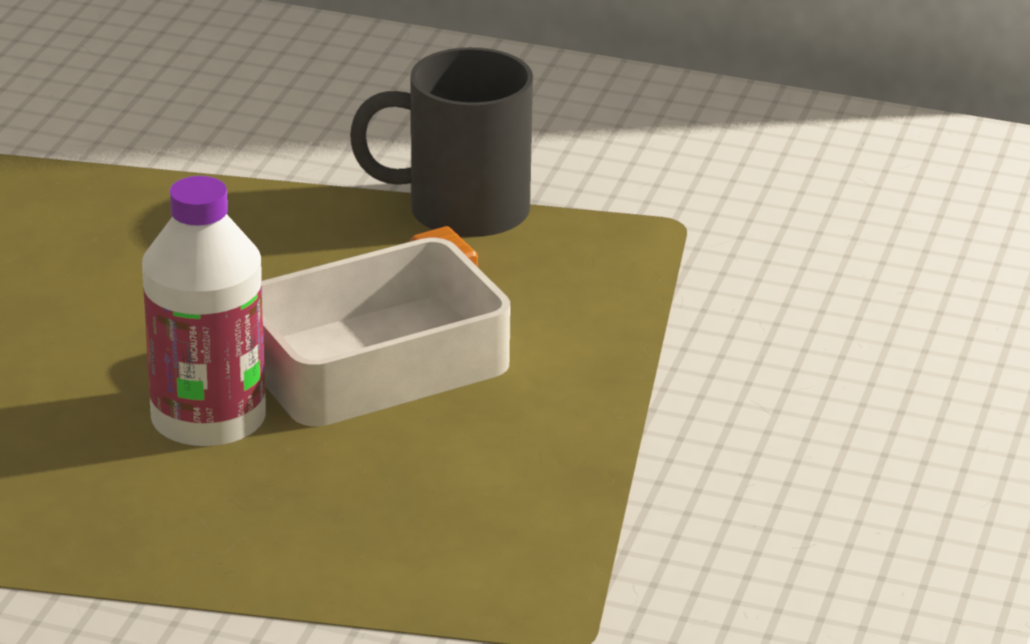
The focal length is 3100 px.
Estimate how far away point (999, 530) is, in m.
1.637
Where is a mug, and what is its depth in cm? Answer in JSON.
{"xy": [461, 140], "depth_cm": 184.4}
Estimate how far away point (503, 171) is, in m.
1.861
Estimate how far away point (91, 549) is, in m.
1.609
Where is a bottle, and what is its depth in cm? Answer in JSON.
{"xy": [203, 321], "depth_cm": 164.6}
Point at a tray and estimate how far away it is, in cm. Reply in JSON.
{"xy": [381, 331], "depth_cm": 178.4}
